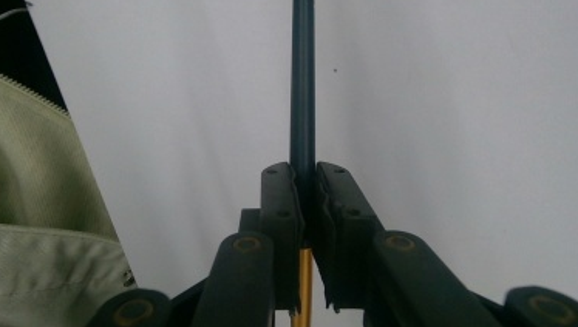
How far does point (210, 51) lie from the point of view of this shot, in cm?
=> 18.4 cm
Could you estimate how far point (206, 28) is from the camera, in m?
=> 0.183 m
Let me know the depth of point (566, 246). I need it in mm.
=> 204 mm
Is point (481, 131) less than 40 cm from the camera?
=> yes
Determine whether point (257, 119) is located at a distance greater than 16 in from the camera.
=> no
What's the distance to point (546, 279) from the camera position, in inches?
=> 8.1 in
